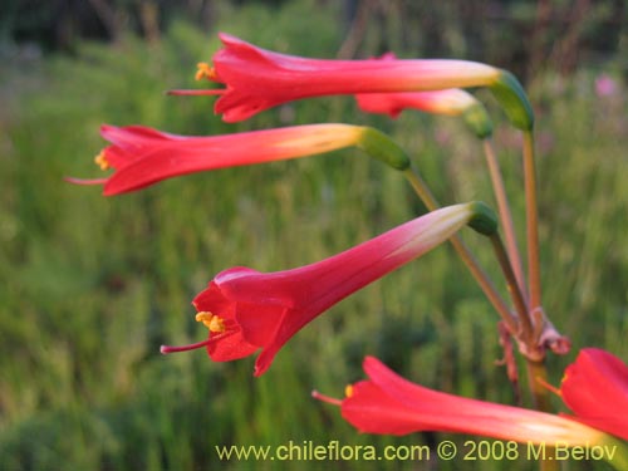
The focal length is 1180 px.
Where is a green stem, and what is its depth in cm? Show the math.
Pixel: (531, 222)
Edge pixels: (528, 131), (535, 309)
Size in pixels = √((535 - 528)² + (309 - 131)²) = 178 px
Physical size ≈ 3.2 cm
Depth = focal length · physical size / size in pixels = 1180 · 3.2 / 178 = 21.2 cm
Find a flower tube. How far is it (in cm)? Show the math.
Pixel: (342, 77)
Edge pixels: (171, 92), (520, 87)
Size in pixels = √((520 - 171)² + (92 - 87)²) = 349 px
Physical size ≈ 6.1 cm
Depth = focal length · physical size / size in pixels = 1180 · 6.1 / 349 = 20.6 cm
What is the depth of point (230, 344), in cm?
18.2
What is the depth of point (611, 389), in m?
0.180
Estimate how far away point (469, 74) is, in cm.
20.9
